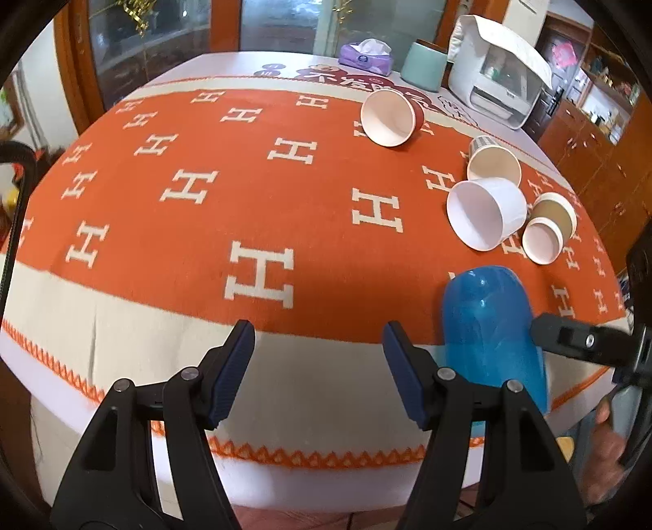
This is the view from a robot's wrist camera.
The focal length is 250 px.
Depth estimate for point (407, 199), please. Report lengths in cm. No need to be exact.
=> Looks like 24 centimeters.
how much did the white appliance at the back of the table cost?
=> i can't tell its price from a photo.
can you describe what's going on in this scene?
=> a gripper is reaching over a table covered with an orange and cream cloth patterned with white h shapes. several paper cups and a translucent blue cup lie on it, with a tissue pack, a teal container and a white appliance toward the back. behind the table are glass doors and wooden cabinets.
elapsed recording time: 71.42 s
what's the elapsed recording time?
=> 71.42 s
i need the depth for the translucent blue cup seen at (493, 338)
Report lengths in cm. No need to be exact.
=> Close to 11 centimeters.
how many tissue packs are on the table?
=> there's one tissue pack on the table.
